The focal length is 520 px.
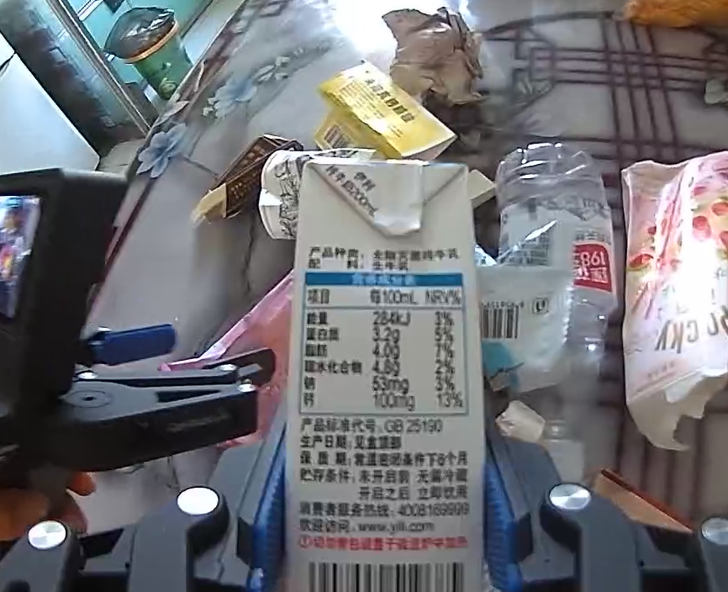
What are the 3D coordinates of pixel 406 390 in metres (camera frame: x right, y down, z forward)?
(0.008, 0.018, 0.097)

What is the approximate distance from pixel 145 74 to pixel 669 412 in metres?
2.13

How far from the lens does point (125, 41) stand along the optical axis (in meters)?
1.72

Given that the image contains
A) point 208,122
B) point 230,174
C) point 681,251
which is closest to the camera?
point 681,251

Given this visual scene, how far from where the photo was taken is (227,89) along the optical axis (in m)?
0.47

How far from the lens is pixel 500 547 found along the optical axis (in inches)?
3.01

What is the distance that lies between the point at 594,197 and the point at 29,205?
0.24 meters

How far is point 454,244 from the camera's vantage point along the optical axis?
106mm

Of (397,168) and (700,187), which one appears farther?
(700,187)

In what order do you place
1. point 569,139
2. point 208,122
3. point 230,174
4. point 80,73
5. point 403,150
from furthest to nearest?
point 80,73
point 208,122
point 230,174
point 569,139
point 403,150

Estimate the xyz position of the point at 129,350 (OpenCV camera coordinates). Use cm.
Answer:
(-12.8, 3.0, 26.1)

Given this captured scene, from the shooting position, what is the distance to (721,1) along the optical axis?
317 millimetres

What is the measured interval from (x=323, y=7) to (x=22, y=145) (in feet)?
5.00

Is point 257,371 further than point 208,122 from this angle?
No

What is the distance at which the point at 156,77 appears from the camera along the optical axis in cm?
183.7

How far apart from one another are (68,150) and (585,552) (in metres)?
2.08

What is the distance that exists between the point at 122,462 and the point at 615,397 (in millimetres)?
227

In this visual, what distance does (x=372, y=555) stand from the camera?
88 millimetres

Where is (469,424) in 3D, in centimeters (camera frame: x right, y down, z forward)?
(2.0, 2.5, 9.5)

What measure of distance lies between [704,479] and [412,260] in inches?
8.36

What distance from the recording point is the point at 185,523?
0.241ft

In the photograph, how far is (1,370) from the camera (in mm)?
135

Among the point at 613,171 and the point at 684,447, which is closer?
the point at 684,447
